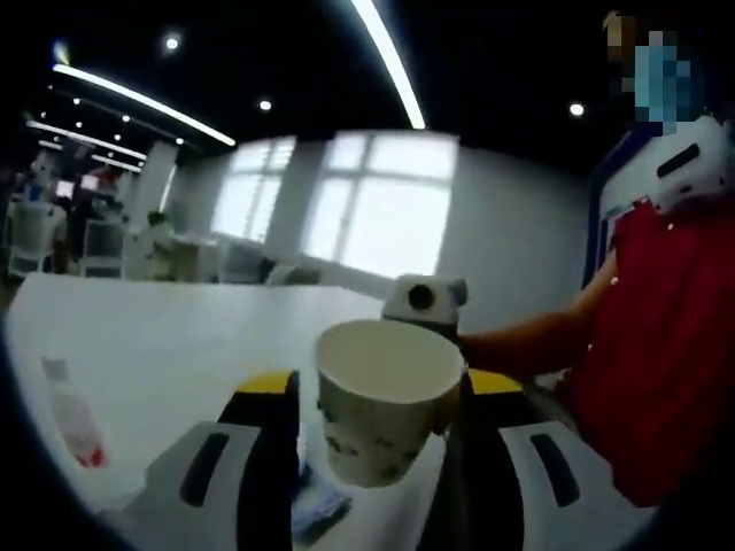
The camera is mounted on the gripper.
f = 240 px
is the camera less than 140 cm away from point [211, 132] -> no
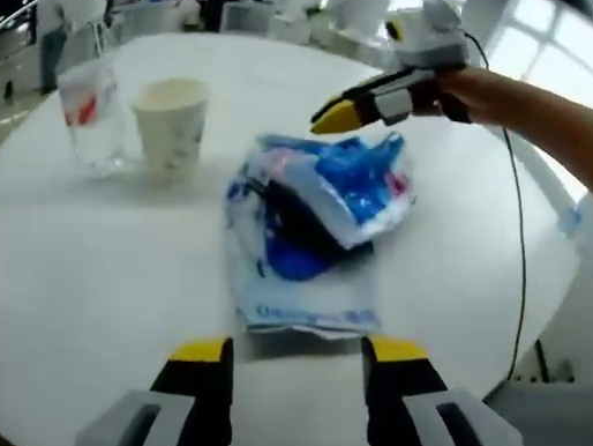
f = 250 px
is the camera less than 6 cm away from point [227, 372] -> no
